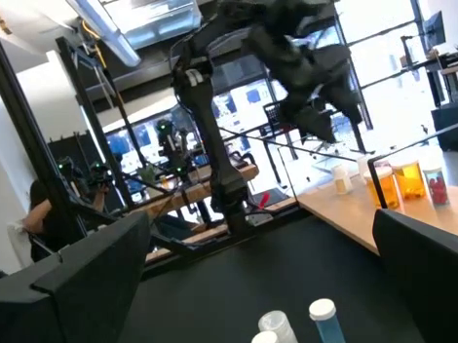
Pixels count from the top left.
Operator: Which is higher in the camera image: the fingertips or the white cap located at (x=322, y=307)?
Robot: The fingertips.
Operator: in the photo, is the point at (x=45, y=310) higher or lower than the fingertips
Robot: Lower.
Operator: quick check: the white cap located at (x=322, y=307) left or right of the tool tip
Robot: Right.
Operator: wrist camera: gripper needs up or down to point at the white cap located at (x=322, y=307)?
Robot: Down.
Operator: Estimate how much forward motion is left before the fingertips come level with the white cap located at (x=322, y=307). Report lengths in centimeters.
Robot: Roughly 16.3 cm.
